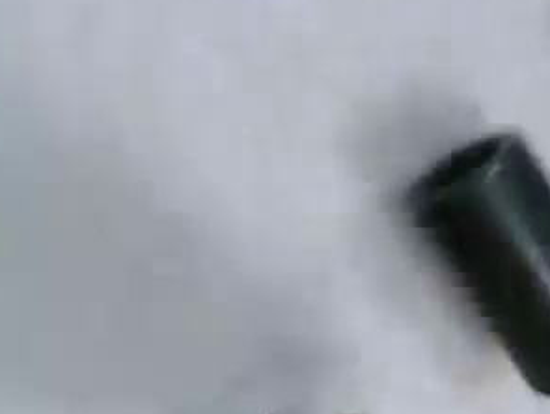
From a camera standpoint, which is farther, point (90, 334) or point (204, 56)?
point (90, 334)

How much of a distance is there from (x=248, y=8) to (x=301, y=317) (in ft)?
0.18

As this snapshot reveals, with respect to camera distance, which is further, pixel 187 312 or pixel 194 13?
pixel 187 312

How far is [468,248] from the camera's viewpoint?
137mm

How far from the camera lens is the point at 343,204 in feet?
0.47

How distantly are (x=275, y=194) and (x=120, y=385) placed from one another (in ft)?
0.17

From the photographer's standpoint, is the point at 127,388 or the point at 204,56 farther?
the point at 127,388

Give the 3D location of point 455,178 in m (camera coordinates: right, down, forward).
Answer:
(0.030, -0.005, 0.137)

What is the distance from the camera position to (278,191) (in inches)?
5.67

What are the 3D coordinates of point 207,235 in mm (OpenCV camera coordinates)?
(-12, 5, 149)

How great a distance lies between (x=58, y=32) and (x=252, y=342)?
0.06 m

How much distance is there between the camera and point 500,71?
0.13 m

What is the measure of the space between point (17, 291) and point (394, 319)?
70mm

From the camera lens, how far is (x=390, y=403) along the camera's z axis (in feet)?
0.52

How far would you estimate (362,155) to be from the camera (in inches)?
5.51

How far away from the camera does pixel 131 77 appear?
0.14 m

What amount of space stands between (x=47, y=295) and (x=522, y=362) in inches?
3.44

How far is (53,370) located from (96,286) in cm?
2.2

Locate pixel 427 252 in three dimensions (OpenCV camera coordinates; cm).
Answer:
(2.7, 0.8, 14.6)

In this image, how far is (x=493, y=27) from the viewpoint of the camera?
13.1 centimetres

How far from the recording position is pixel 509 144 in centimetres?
13.2
